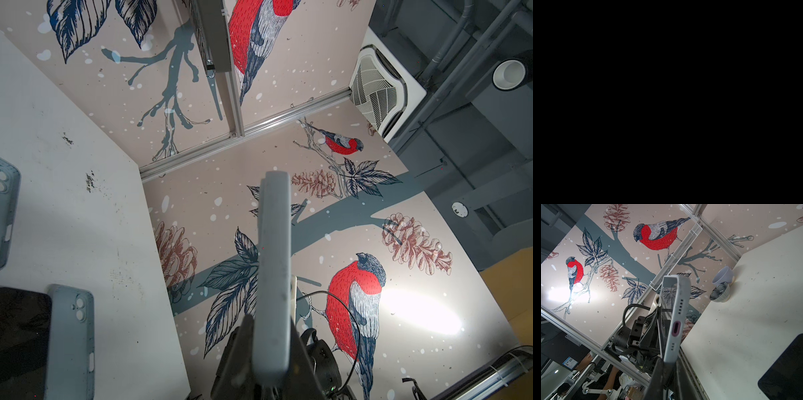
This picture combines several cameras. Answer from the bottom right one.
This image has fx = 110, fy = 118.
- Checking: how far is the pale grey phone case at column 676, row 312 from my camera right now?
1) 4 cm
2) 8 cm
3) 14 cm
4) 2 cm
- 2
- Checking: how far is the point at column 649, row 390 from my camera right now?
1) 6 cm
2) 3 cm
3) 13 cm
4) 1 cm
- 1
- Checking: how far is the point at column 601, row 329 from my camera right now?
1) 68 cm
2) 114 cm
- 1
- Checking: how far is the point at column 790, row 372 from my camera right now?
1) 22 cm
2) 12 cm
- 1
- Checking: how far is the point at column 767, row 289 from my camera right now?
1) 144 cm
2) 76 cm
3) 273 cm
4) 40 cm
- 4
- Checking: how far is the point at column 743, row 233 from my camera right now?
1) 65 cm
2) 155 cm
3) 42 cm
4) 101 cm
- 1
